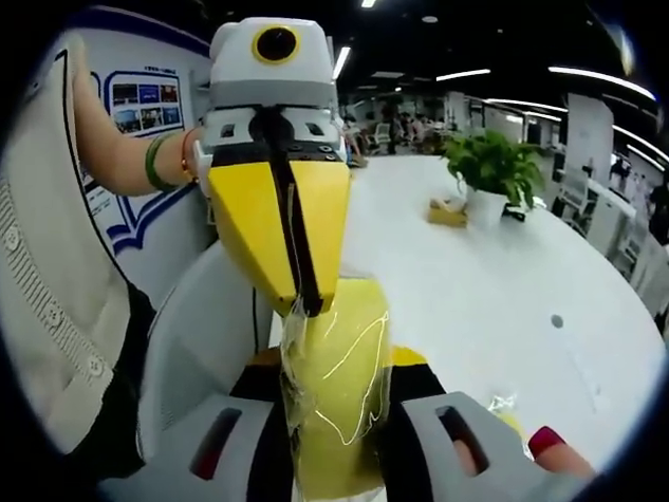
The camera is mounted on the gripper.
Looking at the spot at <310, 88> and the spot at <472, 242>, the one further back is the spot at <472, 242>.
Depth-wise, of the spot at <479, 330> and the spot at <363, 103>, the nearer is the spot at <479, 330>.
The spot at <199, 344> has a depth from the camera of 0.289 metres.
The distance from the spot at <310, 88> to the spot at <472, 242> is 0.628 metres.
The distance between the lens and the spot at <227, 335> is 0.350 metres.
